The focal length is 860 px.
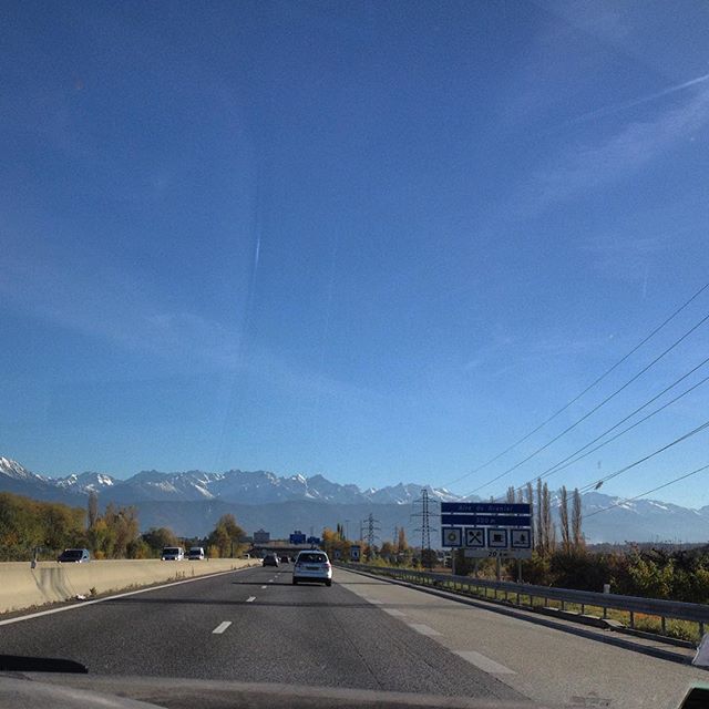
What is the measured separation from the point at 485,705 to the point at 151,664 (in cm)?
436

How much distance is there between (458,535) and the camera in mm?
47250

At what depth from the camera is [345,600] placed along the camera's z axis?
25984mm

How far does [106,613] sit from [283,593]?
40.0 ft

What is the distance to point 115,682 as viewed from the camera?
8352 mm

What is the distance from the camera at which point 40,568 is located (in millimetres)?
19531

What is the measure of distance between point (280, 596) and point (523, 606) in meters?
7.73

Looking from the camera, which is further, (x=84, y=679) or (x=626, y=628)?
(x=626, y=628)

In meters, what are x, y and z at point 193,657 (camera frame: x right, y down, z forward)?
(-2.07, 3.89, 11.07)

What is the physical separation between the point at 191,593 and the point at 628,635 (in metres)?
14.0

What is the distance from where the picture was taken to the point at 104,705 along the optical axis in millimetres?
4641

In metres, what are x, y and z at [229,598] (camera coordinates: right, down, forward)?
(-3.51, 6.87, 24.28)

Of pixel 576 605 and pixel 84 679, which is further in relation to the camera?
pixel 576 605

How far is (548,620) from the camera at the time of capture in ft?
69.3

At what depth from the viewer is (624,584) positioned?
45.1 m

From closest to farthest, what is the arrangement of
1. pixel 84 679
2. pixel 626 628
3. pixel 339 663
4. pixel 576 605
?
pixel 84 679
pixel 339 663
pixel 626 628
pixel 576 605

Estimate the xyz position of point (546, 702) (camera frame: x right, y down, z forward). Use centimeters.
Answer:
(187, 339, 839)

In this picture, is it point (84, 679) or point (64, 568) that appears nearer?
point (84, 679)

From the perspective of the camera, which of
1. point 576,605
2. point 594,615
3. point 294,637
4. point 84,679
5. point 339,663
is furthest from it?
point 576,605

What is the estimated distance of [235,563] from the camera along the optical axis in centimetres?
7556

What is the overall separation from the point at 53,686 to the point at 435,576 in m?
40.5

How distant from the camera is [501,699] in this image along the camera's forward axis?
855 cm

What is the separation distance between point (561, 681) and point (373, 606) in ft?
45.1
